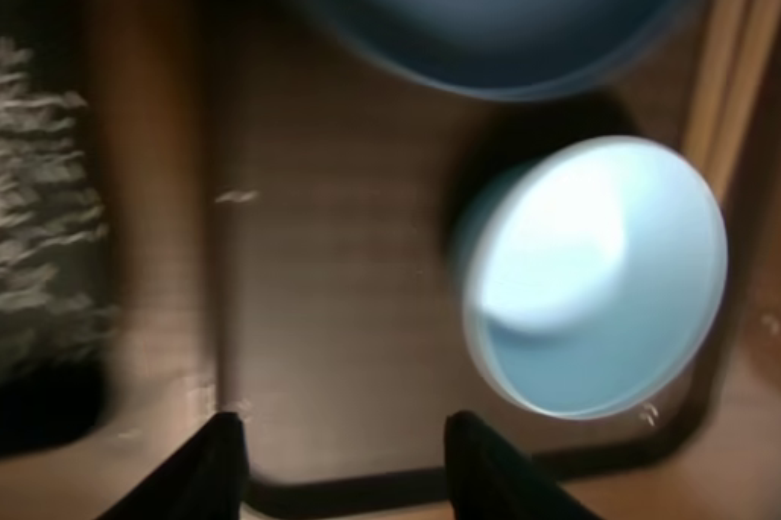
Query: fingers to the brown tray near [356, 154] how far
Use m. Tell me briefly.
Result: Close to 0.143 m.
Query: How distant is the light-blue bowl near [588, 254] from the gripper fingertips (m)? Answer in a sentence.
Result: The gap is 0.212 m.
